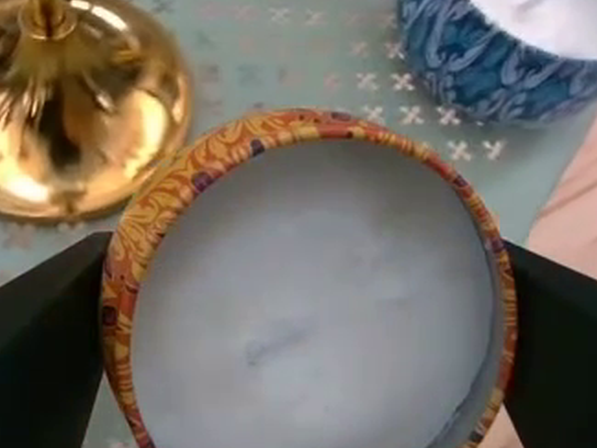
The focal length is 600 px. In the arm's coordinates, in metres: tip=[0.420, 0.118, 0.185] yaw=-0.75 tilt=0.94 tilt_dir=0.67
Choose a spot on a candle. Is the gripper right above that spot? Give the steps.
Candle: at (304, 292)
Spot straight below the gripper: (293, 265)
Offset right in the image ≈ -0.003 m
Offset up in the image ≈ -0.011 m
Image right, in the arm's axes = (cos(yaw), sin(yaw)) = (cos(-0.75), sin(-0.75)) = (0.732, -0.682)
Image up, in the arm's axes = (-sin(yaw), cos(yaw)) = (0.682, 0.732)
Move = offset right × image right + offset up × image up = -0.003 × (0.732, -0.682) + (-0.011) × (0.682, 0.732) = (-0.010, -0.006) m
Target = tip + move = (0.420, 0.118) + (-0.010, -0.006) = (0.410, 0.112) m
Distance to move = √((-0.010)² + (-0.006)²) = 0.012 m
Lined up (within 0.02 m)? 0.012 < 0.02, so yes
